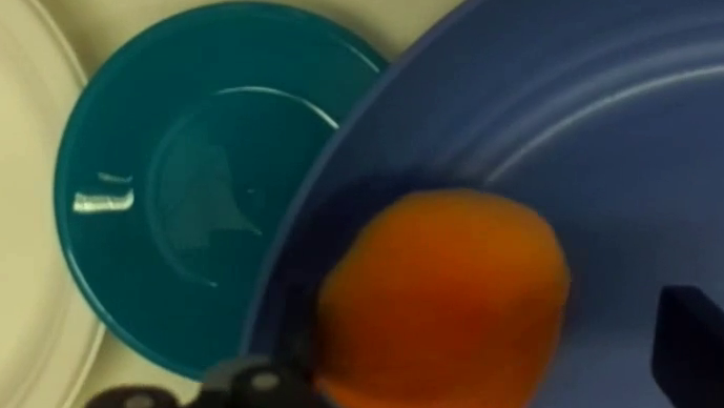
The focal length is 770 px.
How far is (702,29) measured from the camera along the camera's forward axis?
18.1 centimetres

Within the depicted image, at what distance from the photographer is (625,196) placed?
196 millimetres

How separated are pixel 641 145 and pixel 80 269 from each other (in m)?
0.145

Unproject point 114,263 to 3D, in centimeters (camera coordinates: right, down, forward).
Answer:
(-6.4, 1.5, 19.8)

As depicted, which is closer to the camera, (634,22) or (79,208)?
(634,22)

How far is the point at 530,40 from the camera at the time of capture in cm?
17.1

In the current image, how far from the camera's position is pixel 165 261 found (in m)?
0.203

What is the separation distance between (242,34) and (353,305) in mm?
80

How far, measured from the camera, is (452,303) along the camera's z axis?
15.1cm

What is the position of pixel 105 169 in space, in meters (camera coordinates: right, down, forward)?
(-0.066, -0.009, 0.197)

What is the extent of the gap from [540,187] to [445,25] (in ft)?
0.179

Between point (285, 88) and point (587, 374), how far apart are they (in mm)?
107

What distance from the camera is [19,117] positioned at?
21.7cm

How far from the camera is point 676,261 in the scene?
0.639 ft

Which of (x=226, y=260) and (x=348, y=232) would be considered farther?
(x=226, y=260)

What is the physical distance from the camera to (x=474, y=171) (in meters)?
0.189

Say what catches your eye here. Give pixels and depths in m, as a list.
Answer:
- orange plushie (452, 308): 0.151 m
- small teal saucer (190, 191): 0.203 m
